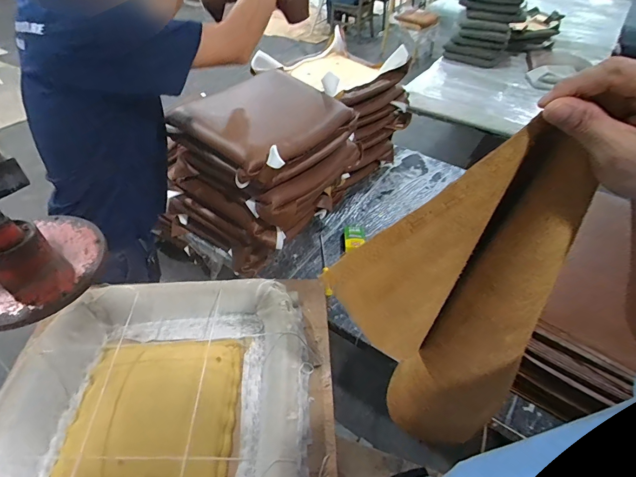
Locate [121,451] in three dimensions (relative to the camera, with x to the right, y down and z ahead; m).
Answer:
(-0.331, 0.358, 0.618)

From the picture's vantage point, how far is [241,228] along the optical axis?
121.6cm

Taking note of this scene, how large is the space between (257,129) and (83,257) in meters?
1.010

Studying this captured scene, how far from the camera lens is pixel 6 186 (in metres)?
0.303

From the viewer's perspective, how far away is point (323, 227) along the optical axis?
4.913ft

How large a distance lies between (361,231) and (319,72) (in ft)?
2.168

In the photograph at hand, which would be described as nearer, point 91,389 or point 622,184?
point 622,184

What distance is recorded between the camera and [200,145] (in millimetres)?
1122

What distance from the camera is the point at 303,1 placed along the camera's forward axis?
97.9 cm

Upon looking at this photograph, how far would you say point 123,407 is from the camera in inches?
26.25

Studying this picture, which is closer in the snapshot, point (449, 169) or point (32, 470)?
point (32, 470)

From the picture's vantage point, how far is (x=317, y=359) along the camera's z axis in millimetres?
782

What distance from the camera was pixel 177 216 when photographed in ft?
4.702

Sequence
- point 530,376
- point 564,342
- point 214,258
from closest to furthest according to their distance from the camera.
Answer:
point 564,342, point 530,376, point 214,258

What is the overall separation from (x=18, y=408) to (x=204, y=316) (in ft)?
1.170

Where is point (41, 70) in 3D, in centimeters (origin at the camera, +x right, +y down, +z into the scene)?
(-52.7, -32.0, 69.9)

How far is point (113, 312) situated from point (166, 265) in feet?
4.963

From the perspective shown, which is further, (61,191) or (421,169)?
(421,169)

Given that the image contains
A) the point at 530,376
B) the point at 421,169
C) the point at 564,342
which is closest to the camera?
the point at 564,342

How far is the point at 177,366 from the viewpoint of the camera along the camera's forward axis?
0.729 m

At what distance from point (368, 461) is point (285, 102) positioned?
131.8 centimetres

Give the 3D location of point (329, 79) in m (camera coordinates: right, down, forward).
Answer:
(0.040, -0.557, 1.284)

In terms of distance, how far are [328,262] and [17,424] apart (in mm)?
943
